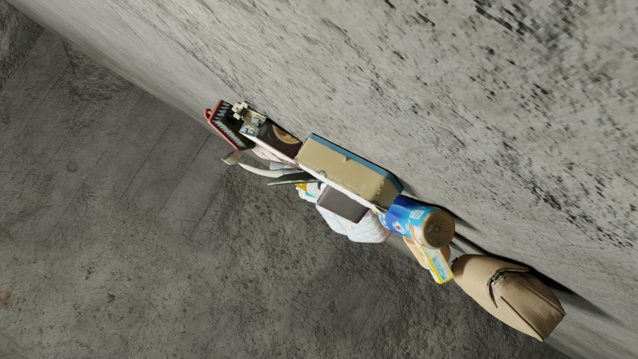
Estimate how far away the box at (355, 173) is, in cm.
74.0
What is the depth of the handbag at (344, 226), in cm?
101.1
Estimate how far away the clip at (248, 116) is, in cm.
89.3
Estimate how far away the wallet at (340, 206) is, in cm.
86.8
